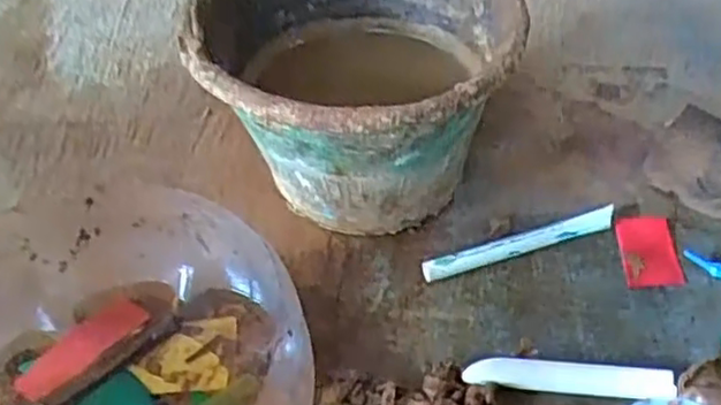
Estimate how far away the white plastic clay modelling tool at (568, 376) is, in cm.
55.7
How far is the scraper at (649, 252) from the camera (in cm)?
64.4
